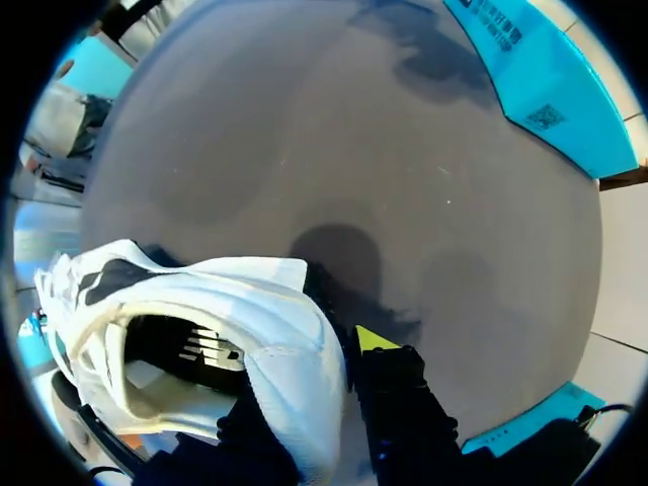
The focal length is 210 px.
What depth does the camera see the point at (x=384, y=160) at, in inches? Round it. ~6 inches
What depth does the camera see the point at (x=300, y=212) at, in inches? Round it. ~6 inches
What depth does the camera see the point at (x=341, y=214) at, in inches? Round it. ~6 inches
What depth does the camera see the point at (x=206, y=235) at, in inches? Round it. ~6 inches
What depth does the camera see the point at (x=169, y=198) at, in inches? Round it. ~6 inches
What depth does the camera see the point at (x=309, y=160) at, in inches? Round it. ~6 inches
